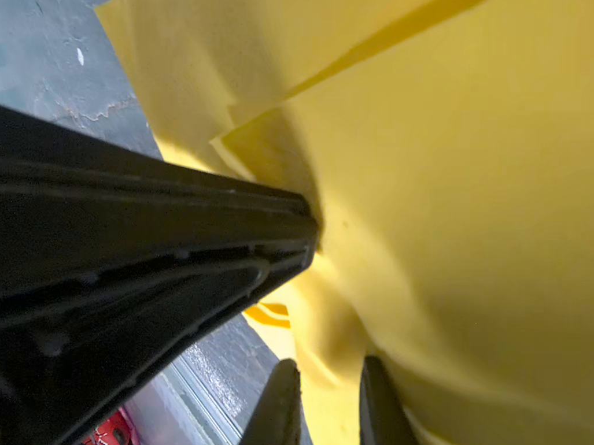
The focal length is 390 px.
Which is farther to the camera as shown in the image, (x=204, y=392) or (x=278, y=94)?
(x=204, y=392)

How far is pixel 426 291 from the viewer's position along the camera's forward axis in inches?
2.93

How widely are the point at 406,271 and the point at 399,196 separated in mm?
15

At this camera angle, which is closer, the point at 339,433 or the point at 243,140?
the point at 243,140

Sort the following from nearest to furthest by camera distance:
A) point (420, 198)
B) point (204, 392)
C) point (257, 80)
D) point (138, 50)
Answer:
1. point (420, 198)
2. point (257, 80)
3. point (138, 50)
4. point (204, 392)

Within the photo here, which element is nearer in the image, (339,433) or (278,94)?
(278,94)

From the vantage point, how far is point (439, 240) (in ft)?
0.222

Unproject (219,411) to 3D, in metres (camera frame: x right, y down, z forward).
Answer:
(-0.043, 0.101, 0.248)

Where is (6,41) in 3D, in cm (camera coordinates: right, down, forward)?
(-19.4, -11.5, 26.5)

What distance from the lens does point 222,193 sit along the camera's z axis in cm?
8.2

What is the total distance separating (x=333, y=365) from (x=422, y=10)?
0.087 meters

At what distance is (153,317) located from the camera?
3.55 inches

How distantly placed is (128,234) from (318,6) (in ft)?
0.159

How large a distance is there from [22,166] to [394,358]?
3.16 inches

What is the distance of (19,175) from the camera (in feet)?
0.221

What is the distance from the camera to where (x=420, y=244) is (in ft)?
0.232

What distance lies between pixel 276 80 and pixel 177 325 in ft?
0.176

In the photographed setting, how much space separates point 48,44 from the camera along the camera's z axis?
198mm

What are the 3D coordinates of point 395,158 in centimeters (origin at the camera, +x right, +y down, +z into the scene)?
(1.8, -1.1, 6.6)

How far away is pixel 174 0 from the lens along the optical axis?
9.7 centimetres

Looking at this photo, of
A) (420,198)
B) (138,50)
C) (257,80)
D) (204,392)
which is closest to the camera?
(420,198)

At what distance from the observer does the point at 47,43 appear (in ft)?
0.652
